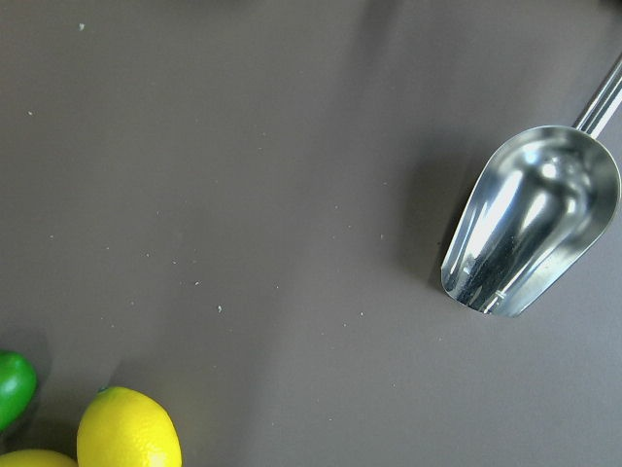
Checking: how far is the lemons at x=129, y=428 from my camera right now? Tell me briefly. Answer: Close to 0.310 m.
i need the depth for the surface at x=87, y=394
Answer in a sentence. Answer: The surface at x=87, y=394 sits about 0.362 m away.
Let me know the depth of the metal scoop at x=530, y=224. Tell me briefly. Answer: Maybe 0.343 m.
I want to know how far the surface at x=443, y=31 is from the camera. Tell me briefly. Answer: Roughly 0.367 m from the viewpoint.
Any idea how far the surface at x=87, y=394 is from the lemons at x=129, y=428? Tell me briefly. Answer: Around 0.075 m.
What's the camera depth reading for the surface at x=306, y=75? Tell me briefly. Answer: 0.367 m from the camera.
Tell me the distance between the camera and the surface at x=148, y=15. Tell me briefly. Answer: Depth: 0.370 m.
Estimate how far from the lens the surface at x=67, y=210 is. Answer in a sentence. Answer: It's 0.366 m away.
